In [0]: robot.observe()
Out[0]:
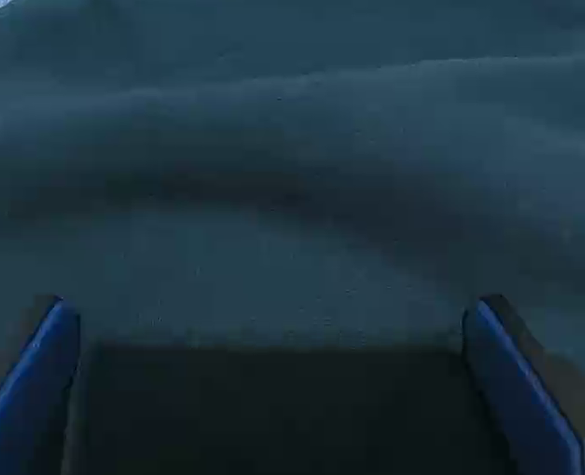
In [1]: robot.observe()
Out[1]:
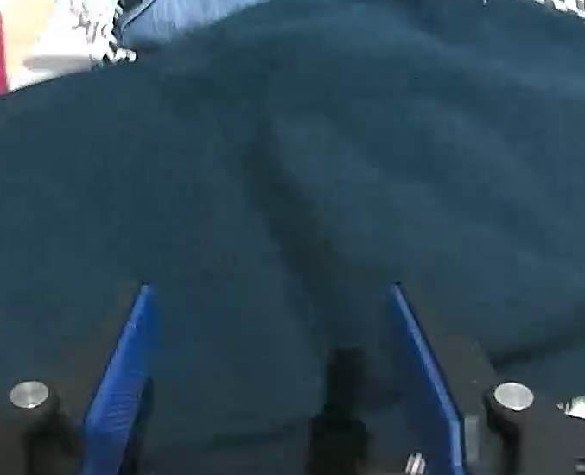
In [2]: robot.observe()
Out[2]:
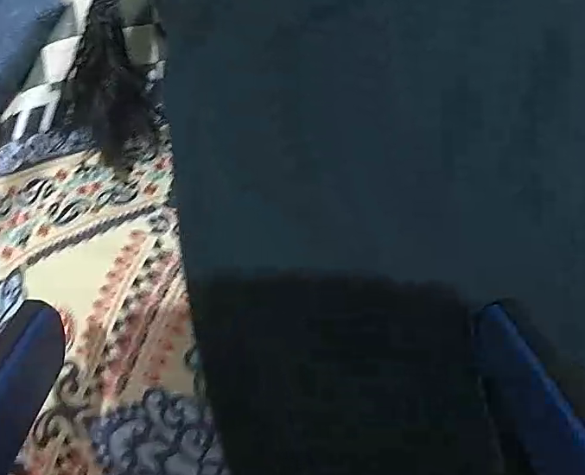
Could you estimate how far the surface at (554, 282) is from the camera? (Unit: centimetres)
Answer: approx. 12.0 centimetres
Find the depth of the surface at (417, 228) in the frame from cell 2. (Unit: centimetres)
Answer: approx. 11.8 centimetres
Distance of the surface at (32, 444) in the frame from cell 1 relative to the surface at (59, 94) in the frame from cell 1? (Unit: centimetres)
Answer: approx. 23.5 centimetres
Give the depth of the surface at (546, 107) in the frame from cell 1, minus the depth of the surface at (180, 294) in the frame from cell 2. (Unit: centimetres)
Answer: 7.1 centimetres
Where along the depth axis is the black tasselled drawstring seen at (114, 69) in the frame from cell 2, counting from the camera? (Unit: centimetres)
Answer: approx. 15.6 centimetres
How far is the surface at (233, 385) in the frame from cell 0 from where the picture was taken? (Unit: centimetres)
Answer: approx. 11.5 centimetres
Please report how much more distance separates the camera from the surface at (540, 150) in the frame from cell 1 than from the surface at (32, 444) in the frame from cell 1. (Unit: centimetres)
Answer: approx. 14.3 centimetres
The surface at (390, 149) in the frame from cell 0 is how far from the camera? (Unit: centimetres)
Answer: approx. 12.2 centimetres
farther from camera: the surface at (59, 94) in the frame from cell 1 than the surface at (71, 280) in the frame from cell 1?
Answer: yes
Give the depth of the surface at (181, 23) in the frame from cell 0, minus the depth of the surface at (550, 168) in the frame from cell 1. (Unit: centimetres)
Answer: -5.9 centimetres
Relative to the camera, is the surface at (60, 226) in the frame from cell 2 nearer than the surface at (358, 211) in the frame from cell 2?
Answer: no
